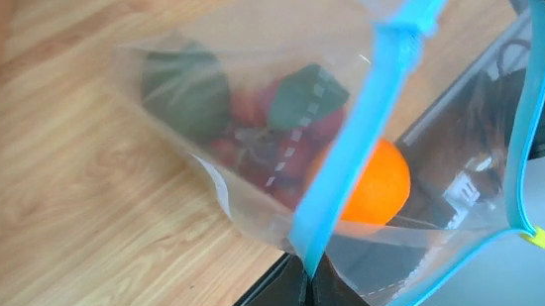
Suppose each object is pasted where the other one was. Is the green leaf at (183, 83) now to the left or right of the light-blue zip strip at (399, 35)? right
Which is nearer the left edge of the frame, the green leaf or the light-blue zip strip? the green leaf
